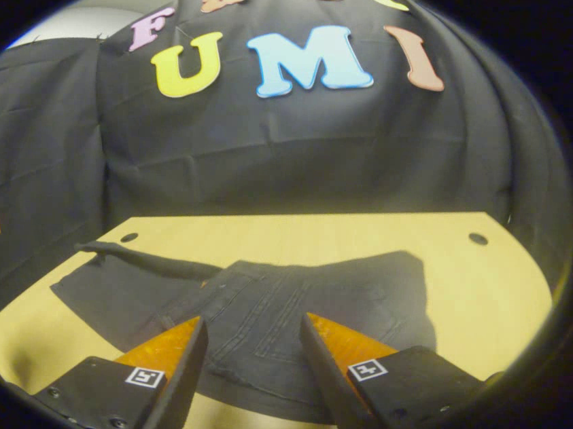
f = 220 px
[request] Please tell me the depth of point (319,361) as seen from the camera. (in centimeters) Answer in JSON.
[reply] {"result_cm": 9.1}
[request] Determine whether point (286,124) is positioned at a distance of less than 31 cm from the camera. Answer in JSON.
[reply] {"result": false}
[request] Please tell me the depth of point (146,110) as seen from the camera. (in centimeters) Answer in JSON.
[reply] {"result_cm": 54.0}
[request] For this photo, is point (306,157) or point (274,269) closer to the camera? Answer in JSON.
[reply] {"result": "point (274,269)"}
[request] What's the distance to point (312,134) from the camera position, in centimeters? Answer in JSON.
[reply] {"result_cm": 51.9}
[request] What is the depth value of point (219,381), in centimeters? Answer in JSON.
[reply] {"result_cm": 11.5}
